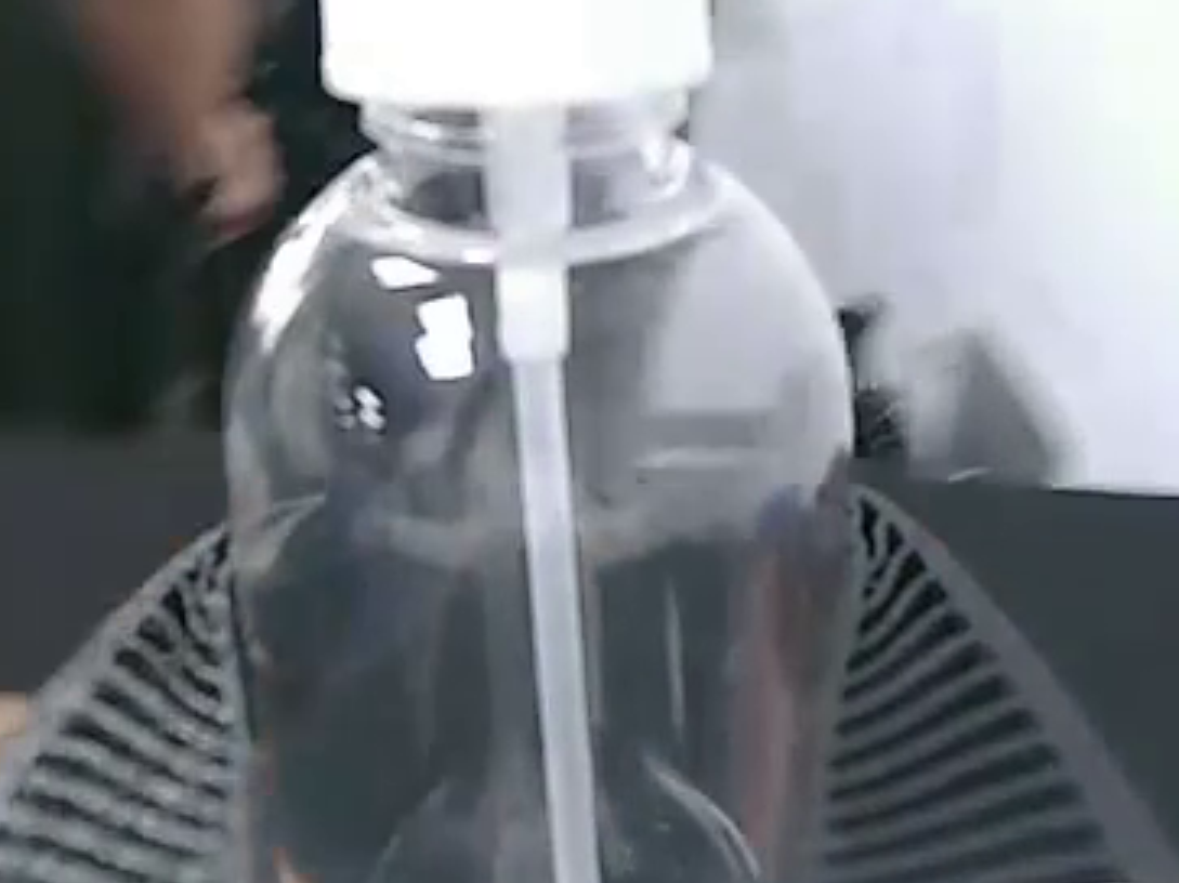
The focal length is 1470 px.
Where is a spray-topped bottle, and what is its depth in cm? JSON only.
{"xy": [540, 423], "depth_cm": 9.8}
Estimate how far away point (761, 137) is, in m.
1.814
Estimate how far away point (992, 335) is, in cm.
128.7
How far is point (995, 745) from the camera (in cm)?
9.4
